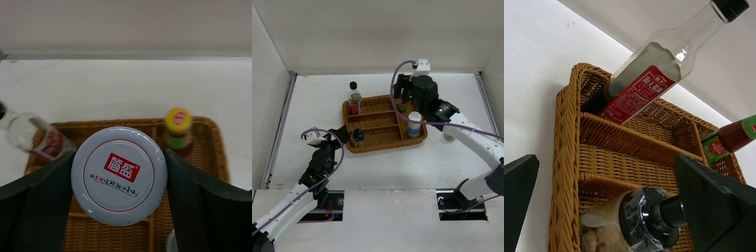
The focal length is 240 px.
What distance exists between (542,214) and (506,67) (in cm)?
21.9

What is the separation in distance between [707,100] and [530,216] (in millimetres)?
664

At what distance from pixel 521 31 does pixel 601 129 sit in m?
0.234

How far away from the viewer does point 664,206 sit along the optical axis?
191mm

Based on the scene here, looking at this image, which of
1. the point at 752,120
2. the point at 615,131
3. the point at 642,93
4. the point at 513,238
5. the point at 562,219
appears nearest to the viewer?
the point at 513,238

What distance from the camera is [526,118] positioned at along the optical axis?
1.019 feet

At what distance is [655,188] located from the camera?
222mm

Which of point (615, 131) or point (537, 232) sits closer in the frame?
point (537, 232)

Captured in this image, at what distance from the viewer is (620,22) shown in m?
0.599

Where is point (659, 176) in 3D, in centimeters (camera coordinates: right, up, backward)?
(5.1, -8.8, -40.9)

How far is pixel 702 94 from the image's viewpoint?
0.764 m

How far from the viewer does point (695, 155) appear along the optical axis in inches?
16.74

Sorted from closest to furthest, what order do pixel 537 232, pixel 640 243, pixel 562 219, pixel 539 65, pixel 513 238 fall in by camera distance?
pixel 513 238 < pixel 640 243 < pixel 562 219 < pixel 537 232 < pixel 539 65

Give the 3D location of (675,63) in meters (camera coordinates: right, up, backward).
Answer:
(0.050, 0.068, -0.263)

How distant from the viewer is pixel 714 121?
2.400 ft

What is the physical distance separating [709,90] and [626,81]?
1.766 ft

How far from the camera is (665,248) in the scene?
0.627 ft

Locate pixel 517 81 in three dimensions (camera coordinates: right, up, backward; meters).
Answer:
(-0.165, 0.065, -0.333)

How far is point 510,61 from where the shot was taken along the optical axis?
344 millimetres

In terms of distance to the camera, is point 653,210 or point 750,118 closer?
point 653,210

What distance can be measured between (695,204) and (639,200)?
0.304ft

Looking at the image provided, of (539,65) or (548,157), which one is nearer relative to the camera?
(548,157)

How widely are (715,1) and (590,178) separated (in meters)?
0.216
